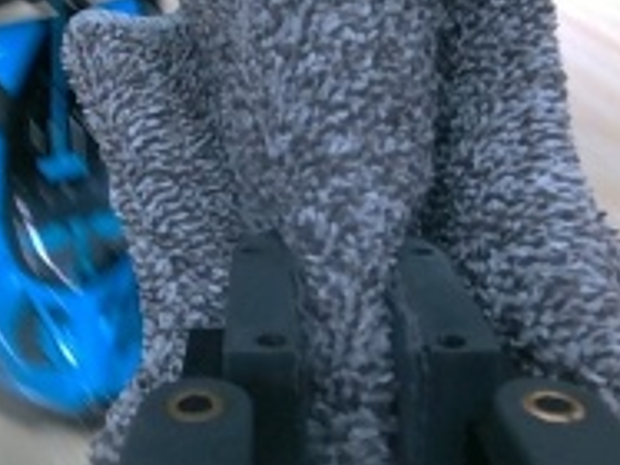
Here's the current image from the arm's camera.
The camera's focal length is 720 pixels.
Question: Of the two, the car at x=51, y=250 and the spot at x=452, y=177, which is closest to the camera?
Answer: The spot at x=452, y=177

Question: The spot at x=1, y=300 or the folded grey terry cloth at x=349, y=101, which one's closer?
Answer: The folded grey terry cloth at x=349, y=101

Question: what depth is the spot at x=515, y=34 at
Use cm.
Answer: 9 centimeters

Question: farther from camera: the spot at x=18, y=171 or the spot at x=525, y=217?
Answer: The spot at x=18, y=171

